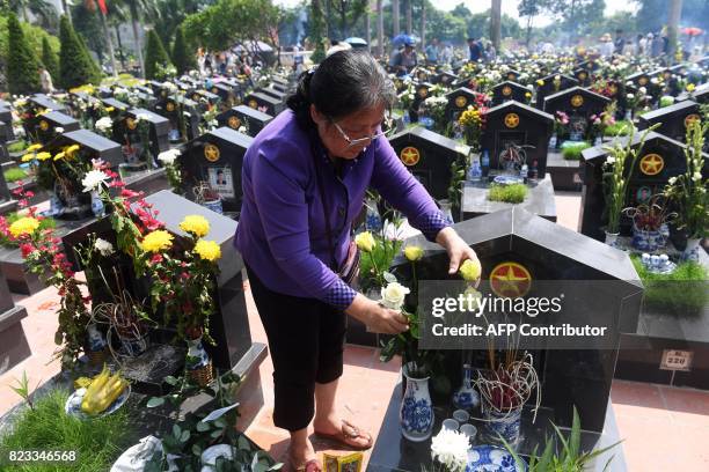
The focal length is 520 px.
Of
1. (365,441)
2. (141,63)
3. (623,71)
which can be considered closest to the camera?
(365,441)

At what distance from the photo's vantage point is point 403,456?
219 centimetres

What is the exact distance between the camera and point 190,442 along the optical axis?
2.00 m

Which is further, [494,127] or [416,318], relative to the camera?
[494,127]

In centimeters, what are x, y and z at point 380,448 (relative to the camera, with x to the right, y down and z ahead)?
(11, 92, 224)

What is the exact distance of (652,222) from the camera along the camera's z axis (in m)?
4.20

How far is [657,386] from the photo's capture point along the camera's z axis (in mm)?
3107

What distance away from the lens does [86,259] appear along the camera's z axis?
2654mm

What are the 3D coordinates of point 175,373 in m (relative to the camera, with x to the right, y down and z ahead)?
(-0.90, 0.69, 2.61)

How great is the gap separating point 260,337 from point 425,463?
1.94 m

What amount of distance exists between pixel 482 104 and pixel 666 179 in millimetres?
3757

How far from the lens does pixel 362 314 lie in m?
1.69

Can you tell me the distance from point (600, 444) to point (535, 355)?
45cm

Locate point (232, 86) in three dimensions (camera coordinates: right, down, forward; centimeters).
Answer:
(-382, -469, 1628)

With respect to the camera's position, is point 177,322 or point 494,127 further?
point 494,127

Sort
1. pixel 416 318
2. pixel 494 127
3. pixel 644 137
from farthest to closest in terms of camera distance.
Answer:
pixel 494 127
pixel 644 137
pixel 416 318

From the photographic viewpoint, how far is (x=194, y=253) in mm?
2346

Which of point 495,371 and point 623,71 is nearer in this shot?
point 495,371

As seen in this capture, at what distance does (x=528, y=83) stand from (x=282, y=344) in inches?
511

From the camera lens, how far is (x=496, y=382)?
2074mm

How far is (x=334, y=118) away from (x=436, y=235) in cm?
73

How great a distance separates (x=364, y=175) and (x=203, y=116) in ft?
28.8

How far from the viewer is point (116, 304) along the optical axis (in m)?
2.63
